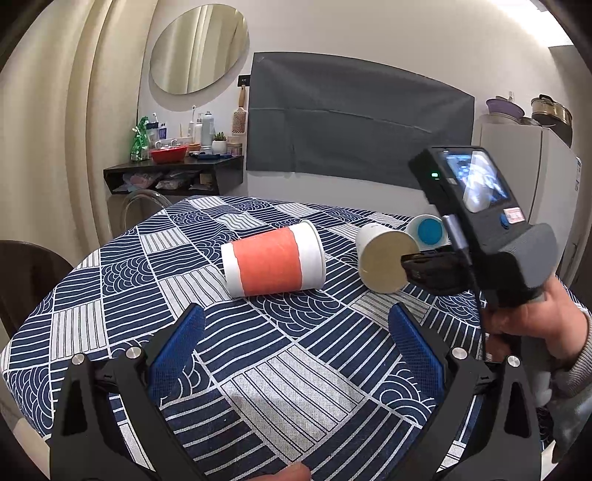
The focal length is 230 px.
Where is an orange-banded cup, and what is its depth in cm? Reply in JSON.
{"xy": [284, 259], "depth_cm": 20.2}
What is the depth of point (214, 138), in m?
0.973
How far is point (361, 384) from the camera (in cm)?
13.9
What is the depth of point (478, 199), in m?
0.108
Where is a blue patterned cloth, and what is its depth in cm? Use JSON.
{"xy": [305, 376], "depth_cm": 14.6}
